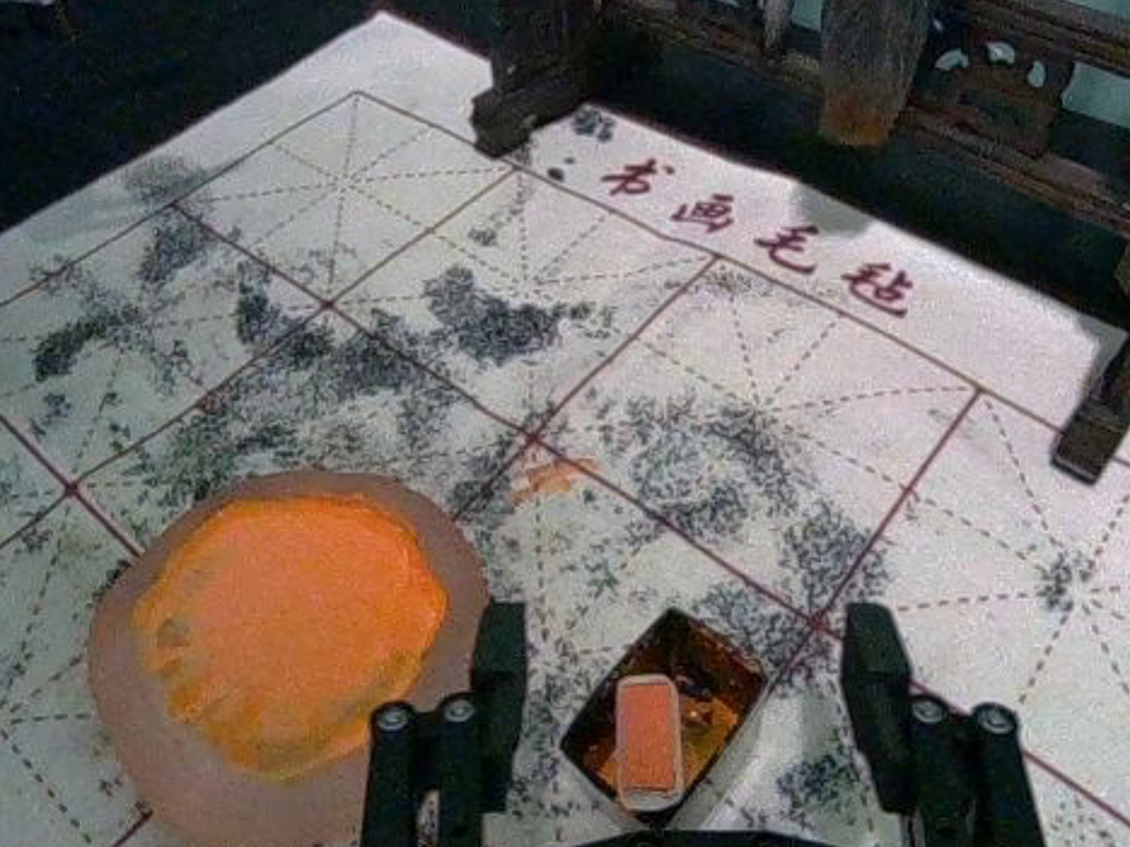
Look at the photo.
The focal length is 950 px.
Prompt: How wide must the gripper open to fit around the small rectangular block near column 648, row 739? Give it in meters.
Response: 0.011 m.

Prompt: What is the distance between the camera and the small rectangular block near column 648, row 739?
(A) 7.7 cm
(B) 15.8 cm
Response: (B)

